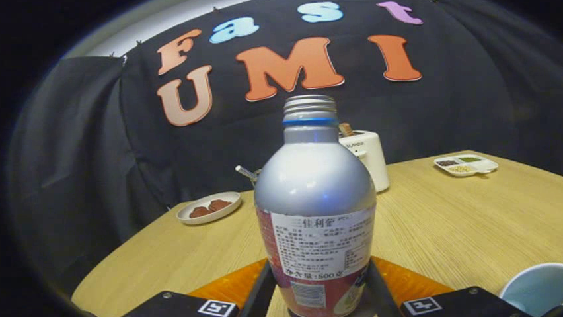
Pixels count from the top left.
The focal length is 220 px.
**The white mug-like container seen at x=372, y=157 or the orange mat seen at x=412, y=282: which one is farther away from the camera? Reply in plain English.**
Farther: the white mug-like container

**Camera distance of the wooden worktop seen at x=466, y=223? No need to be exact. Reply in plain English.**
It's 20 centimetres away.

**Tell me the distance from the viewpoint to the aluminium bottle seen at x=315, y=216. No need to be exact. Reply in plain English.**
It's roughly 9 centimetres from the lens.

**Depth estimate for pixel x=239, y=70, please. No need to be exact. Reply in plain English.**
68 centimetres, roughly.

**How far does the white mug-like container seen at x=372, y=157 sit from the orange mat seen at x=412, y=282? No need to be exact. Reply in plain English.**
Somewhere around 34 centimetres.

